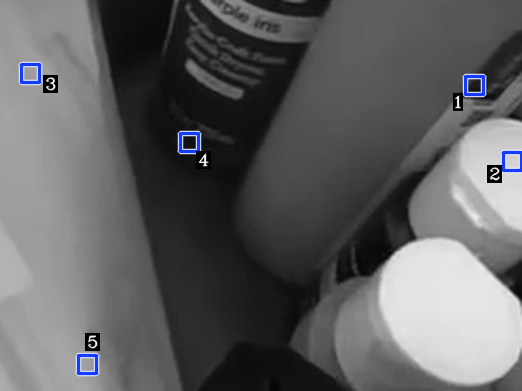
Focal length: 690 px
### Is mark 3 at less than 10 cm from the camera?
No.

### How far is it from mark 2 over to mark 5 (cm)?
12.8

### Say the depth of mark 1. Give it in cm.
14.3

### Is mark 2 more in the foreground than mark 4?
Yes.

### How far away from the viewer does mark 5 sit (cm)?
19.6

